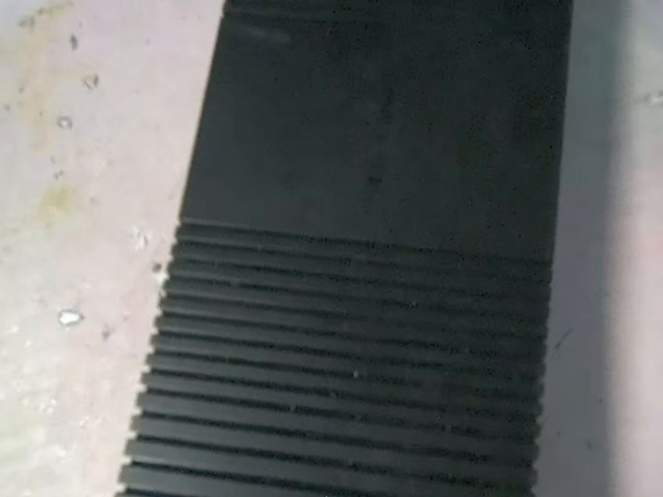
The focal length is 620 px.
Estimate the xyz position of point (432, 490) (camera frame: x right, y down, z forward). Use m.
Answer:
(0.016, 0.036, 0.094)

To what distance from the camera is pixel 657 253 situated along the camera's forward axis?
123 mm

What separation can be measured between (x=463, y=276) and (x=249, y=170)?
4.2 cm

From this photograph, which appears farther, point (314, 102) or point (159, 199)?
point (159, 199)

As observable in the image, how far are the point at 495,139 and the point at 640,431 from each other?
0.198 feet

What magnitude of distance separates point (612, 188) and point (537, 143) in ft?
0.106

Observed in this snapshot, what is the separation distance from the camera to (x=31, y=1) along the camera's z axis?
17.0cm

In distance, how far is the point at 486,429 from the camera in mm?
95

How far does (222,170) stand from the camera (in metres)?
0.118

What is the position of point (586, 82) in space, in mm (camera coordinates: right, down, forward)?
(58, -35, 137)

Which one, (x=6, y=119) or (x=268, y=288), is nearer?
(x=268, y=288)

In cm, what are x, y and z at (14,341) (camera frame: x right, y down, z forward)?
(-6.6, 2.0, 14.5)

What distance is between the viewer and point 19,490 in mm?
135

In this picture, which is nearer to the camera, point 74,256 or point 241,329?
point 241,329

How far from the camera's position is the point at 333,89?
119mm

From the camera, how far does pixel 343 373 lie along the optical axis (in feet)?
0.339

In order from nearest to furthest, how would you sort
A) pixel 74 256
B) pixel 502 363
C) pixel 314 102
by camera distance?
pixel 502 363 < pixel 314 102 < pixel 74 256

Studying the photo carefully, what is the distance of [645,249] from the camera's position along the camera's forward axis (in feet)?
0.405

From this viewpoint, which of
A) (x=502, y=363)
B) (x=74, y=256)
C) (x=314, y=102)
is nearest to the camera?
(x=502, y=363)

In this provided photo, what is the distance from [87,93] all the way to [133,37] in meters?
0.016

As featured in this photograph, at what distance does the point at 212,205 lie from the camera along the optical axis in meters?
0.116

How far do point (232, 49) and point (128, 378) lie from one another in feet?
0.216

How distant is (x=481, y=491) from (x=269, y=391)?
37 mm
